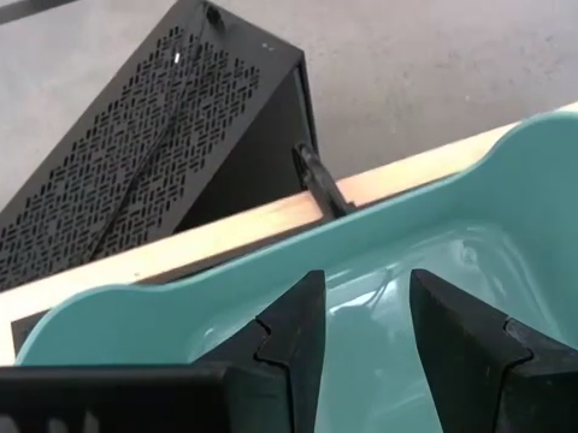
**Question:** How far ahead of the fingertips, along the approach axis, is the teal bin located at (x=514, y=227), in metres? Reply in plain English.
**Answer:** 0.132 meters ahead.

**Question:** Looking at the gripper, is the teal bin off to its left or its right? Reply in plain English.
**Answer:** Hmm, right.

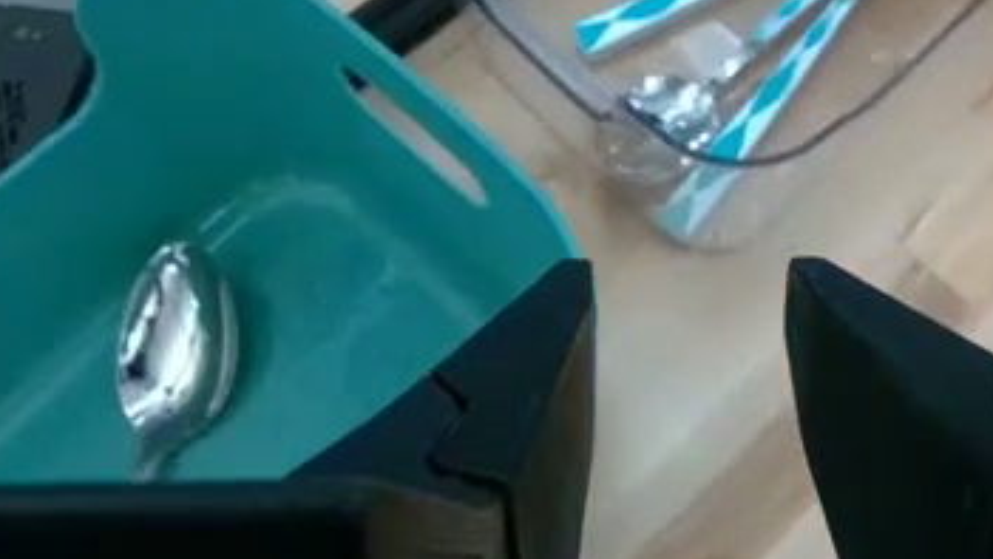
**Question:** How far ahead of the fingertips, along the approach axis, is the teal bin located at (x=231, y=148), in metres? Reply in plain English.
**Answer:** 0.203 meters ahead.

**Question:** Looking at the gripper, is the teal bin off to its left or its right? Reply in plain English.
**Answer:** Hmm, left.

